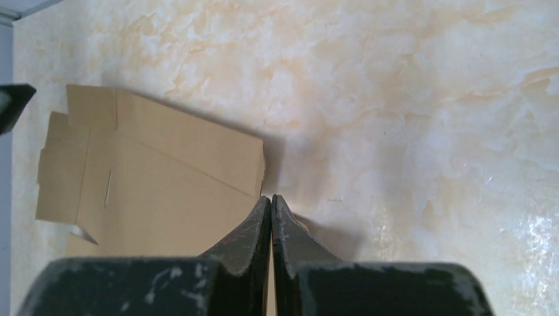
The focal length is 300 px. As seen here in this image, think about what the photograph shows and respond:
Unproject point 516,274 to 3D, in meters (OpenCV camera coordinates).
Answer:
(0.153, 0.075, 0.187)

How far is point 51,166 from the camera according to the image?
1.460ft

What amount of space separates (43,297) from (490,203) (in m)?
0.233

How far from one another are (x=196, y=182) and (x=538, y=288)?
30.4 cm

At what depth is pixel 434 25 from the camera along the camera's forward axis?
8.30 inches

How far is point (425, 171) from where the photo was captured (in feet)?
0.704

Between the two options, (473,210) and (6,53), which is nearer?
(473,210)

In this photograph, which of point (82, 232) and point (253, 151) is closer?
point (253, 151)

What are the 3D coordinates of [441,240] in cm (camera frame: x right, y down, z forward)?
(11.6, 5.9, 20.9)

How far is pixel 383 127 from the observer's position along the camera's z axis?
0.754ft

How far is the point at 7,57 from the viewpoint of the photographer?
2.093 feet

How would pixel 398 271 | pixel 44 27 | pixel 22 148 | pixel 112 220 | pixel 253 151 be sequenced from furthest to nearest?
1. pixel 22 148
2. pixel 44 27
3. pixel 112 220
4. pixel 253 151
5. pixel 398 271

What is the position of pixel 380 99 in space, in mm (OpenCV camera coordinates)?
(79, -46, 231)

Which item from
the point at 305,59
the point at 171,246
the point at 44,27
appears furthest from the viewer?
the point at 44,27

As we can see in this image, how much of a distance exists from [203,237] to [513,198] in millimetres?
283

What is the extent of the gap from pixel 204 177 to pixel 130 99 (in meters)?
0.156

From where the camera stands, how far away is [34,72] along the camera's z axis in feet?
1.875

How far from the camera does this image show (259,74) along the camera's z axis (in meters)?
0.291

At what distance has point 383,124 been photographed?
0.230 meters

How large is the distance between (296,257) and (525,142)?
7.50 inches

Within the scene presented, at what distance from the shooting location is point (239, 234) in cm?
9.4

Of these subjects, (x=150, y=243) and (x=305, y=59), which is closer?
(x=305, y=59)

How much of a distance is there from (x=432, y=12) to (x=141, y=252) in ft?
1.361
